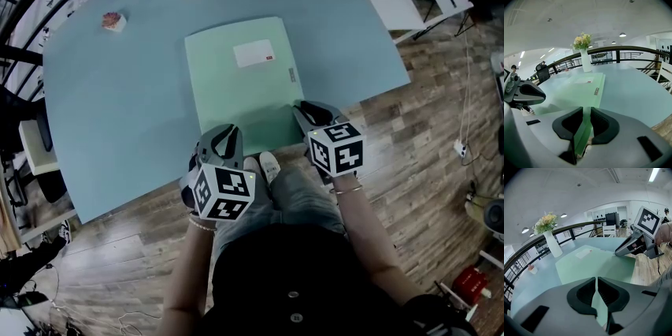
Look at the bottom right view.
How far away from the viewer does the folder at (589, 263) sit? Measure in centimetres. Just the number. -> 18.8
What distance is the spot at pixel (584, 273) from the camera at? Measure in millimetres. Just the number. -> 159
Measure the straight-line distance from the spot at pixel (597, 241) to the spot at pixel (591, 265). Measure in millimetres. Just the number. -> 370
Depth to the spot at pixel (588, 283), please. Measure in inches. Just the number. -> 3.1
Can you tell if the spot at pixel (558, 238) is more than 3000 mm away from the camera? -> yes
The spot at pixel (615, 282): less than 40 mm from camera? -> no
